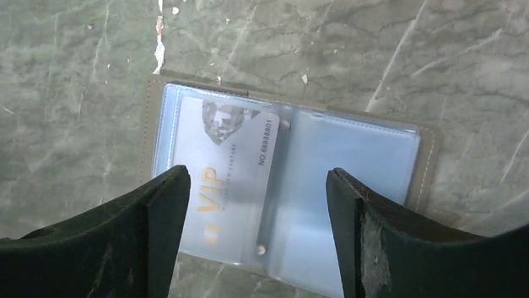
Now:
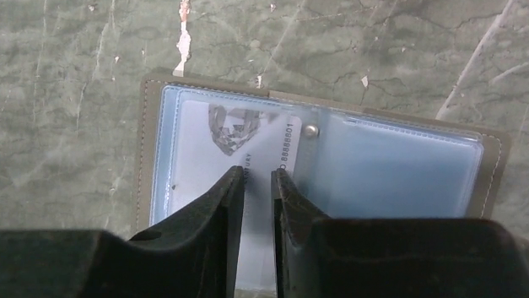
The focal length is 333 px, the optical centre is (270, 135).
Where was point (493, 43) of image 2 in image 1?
[411, 43]
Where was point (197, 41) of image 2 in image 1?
[169, 50]
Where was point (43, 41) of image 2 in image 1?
[53, 54]
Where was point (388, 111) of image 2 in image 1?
[325, 103]
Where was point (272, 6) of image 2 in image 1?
[227, 20]
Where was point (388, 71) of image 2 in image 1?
[323, 69]
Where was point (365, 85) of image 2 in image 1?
[305, 82]
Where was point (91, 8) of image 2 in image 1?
[89, 27]
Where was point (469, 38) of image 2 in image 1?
[390, 40]
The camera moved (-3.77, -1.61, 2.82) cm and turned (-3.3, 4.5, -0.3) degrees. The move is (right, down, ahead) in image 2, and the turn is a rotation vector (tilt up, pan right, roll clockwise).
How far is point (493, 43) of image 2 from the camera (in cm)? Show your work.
Same point in image 1: (411, 43)
Lens distortion: small
With the camera's turn undone = (411, 43) rotated by (3.3, -4.5, 0.3) degrees = (384, 26)
Shift in x = 384 - 493 = -109 px
Pixels from centre = 384 - 270 = 114 px
Depth = (focal length × move right - pixels from centre × move ahead) / shift = (333 × (-3.77) - 114 × 2.82) / (-109) = (-1255.41 - 321.48) / (-109) = -1576.89 / (-109) = 14.5 cm
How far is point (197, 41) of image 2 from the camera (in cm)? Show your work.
Same point in image 1: (169, 50)
Lens distortion: small
With the camera's turn undone = (169, 50) rotated by (3.3, -4.5, 0.3) degrees = (138, 26)
Shift in x = 138 - 197 = -59 px
Pixels from centre = 138 - 270 = -132 px
Depth = (focal length × move right - pixels from centre × move ahead) / shift = (333 × (-3.77) - (-132) × 2.82) / (-59) = (-1255.41 - (-372.24)) / (-59) = -883.17 / (-59) = 15.0 cm
